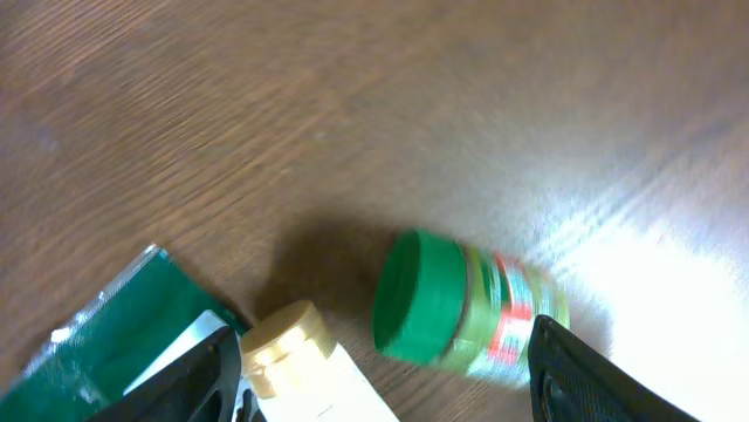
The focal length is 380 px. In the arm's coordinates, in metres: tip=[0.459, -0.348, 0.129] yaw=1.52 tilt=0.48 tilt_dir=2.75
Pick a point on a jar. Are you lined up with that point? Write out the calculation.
Jar: pixel (461, 298)
Where the gripper would land: (335, 265)
Error right in the image ≈ 0.054 m
Error up in the image ≈ -0.006 m
Image right, in the arm's axes = (cos(yaw), sin(yaw)) = (cos(1.52), sin(1.52)) = (0.051, 0.999)
Image up, in the arm's axes = (-sin(yaw), cos(yaw)) = (-0.999, 0.051)
Move = error right × image right + error up × image up = 0.054 × (0.051, 0.999) + (-0.006) × (-0.999, 0.051) = (0.009, 0.054) m
New position = tip + move = (0.459, -0.348) + (0.009, 0.054) = (0.468, -0.294) m
Length of the move = √(0.009² + 0.054²) = 0.055 m
Lined up (within 0.02 m)? 0.055 ≥ 0.02, so no
